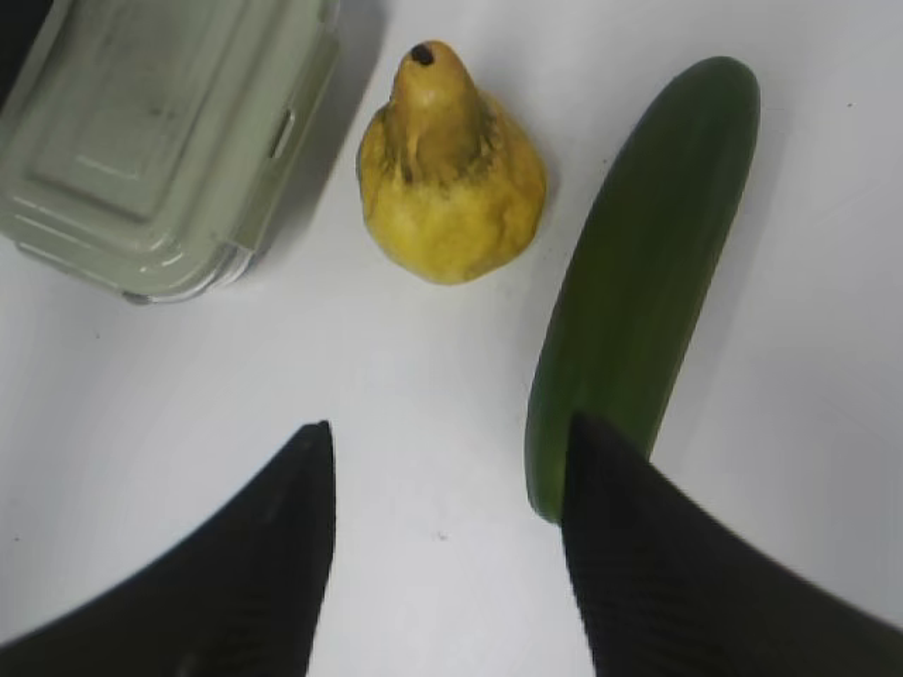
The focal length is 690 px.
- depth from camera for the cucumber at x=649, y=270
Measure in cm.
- 23.6 centimetres
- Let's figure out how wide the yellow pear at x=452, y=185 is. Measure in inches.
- 2.5 inches
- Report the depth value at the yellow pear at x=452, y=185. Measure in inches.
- 8.9 inches
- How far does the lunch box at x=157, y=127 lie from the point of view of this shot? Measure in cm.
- 25.1 centimetres
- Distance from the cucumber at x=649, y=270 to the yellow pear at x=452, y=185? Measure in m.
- 0.073 metres
